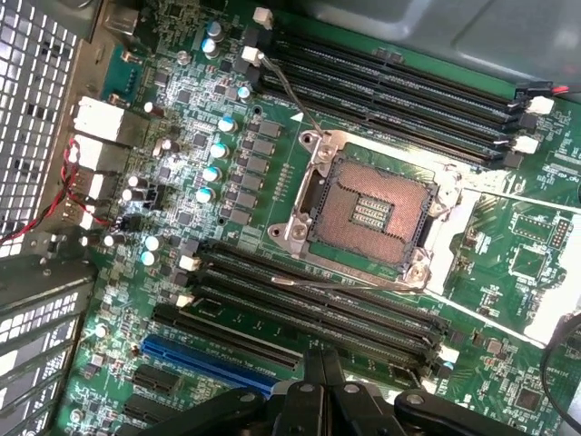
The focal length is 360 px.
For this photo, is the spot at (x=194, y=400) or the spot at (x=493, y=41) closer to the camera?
the spot at (x=493, y=41)
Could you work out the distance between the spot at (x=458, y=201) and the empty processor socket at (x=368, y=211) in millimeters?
around 50mm
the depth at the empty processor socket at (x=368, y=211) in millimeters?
around 203mm
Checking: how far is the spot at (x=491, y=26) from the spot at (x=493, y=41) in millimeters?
around 12mm
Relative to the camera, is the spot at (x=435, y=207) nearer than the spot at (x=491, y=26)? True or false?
false
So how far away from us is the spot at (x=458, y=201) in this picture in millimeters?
around 196mm
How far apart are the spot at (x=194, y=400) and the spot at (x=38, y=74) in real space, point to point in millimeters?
around 193mm
